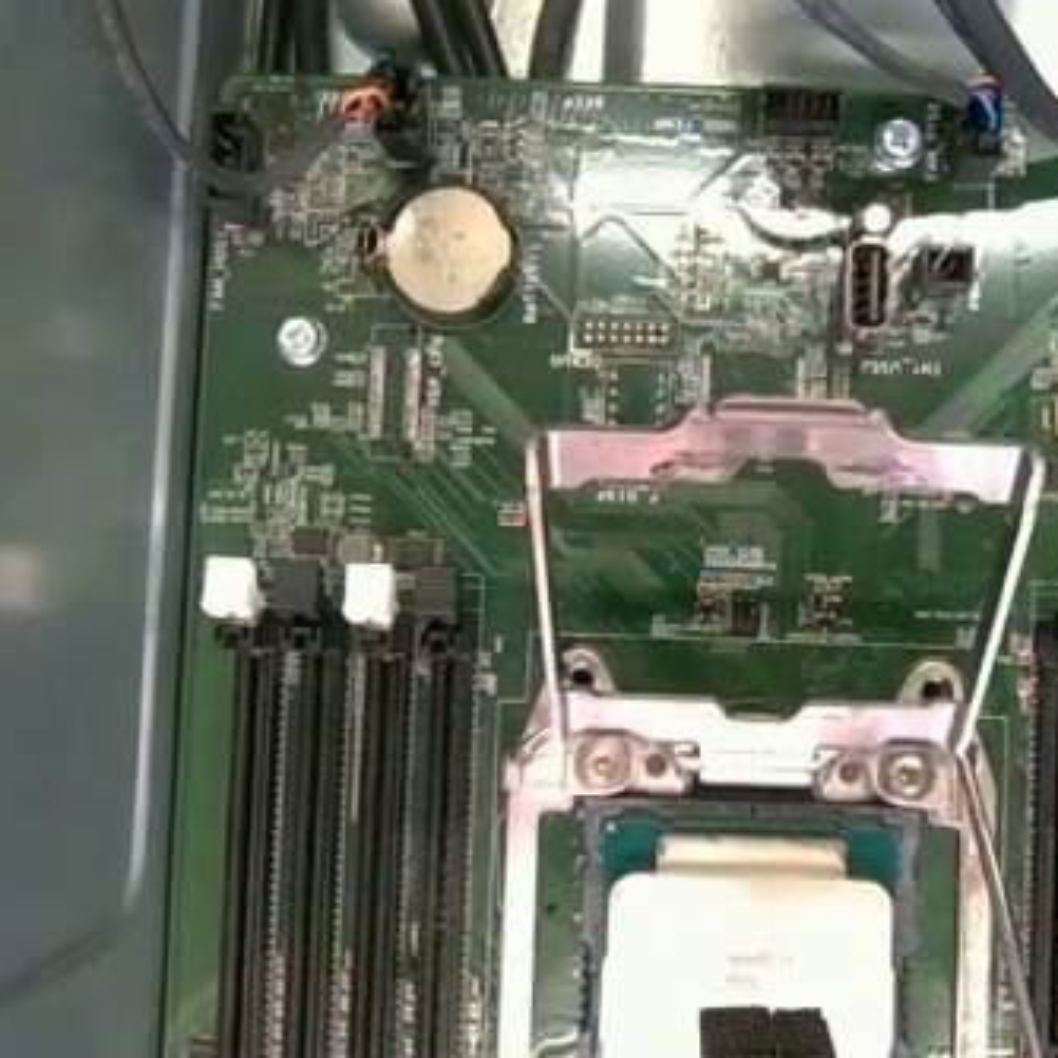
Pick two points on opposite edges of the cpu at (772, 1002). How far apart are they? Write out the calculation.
Real size: about 4.4 cm
Opposite edges: (600, 1002), (894, 1002)
Size in pixels = 894 - 600 = 294 px
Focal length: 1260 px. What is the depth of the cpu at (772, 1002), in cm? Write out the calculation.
Depth = focal length * real size / size in pixels = 1260 * 4.4 / 294 = 18.9 cm
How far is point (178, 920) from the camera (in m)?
0.19
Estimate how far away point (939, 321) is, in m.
0.20
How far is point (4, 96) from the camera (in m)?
0.15
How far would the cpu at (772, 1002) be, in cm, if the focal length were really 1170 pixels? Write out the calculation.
Depth = focal length * real size / size in pixels = 1170 * 4.4 / 294 = 17.5 cm
